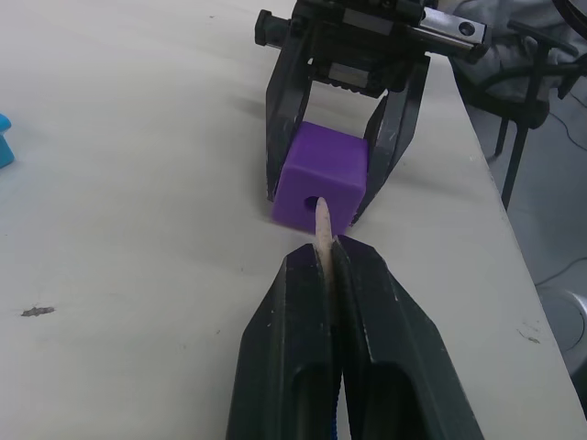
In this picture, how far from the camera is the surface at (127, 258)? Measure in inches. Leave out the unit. 4.7
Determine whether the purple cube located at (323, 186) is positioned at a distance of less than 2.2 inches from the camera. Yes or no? No
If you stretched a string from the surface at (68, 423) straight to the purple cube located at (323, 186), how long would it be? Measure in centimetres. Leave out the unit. 9.6
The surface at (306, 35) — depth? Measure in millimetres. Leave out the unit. 146
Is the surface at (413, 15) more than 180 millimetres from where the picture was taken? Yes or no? No
